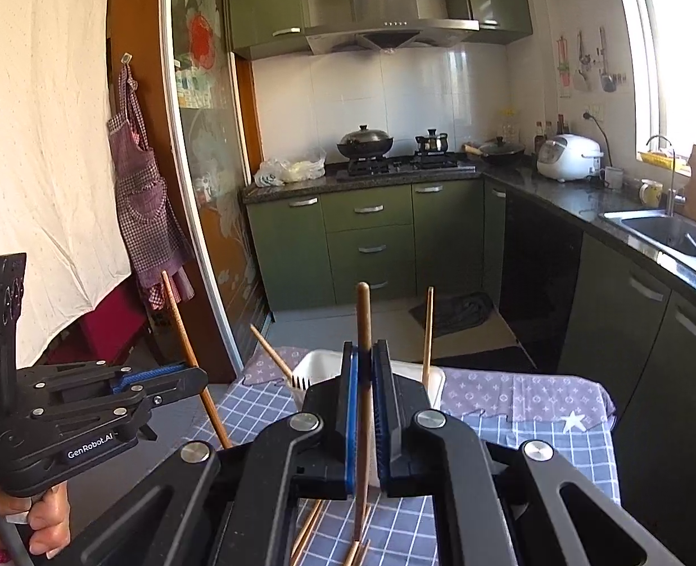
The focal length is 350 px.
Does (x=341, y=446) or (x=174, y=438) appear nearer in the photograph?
(x=341, y=446)

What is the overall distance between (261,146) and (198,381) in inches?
87.43

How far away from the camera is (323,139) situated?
6.964 feet

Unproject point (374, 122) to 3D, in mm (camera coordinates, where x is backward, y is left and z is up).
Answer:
(-2077, -168, 1040)

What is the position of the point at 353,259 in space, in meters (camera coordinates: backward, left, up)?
(-1.927, -0.033, 0.130)

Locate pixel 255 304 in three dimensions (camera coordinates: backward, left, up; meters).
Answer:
(-1.902, 0.520, -0.120)

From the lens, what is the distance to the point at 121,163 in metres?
1.08

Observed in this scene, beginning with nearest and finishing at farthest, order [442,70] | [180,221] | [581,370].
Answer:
1. [581,370]
2. [180,221]
3. [442,70]

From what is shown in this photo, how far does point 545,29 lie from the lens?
1366 mm

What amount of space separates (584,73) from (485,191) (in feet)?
2.94

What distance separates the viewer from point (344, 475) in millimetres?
70

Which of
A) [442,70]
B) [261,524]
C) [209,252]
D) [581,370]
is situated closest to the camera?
[261,524]

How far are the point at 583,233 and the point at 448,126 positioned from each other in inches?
58.43

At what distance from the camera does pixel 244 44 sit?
1.53 metres

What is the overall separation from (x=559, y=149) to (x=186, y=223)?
5.344ft

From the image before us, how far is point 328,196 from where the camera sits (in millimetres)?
1759

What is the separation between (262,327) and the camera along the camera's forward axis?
6.495 feet

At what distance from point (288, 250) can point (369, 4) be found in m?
1.51

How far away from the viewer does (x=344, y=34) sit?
1.46m

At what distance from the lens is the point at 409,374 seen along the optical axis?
322 millimetres

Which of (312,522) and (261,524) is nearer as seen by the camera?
(261,524)

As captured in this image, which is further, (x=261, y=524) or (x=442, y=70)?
(x=442, y=70)

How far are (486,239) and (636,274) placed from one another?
47.28 inches
